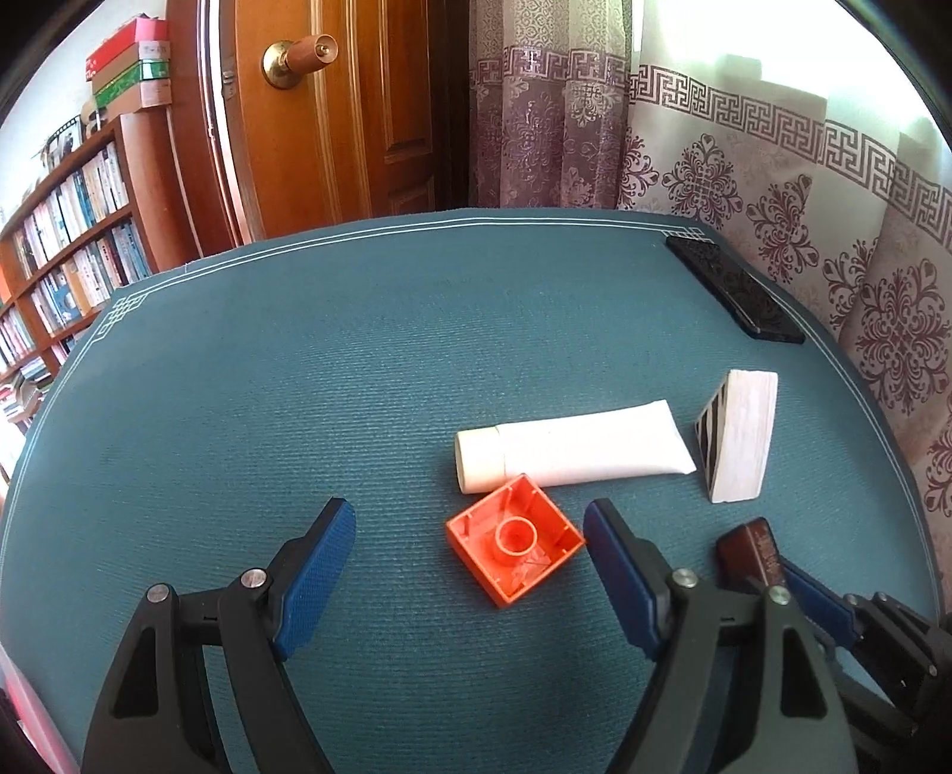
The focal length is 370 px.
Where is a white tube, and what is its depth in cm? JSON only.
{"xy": [572, 453], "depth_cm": 12.5}
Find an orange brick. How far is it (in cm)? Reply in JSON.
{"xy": [515, 546], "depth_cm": 10.9}
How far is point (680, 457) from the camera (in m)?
0.135
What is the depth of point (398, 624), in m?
0.104
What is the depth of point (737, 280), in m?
0.251
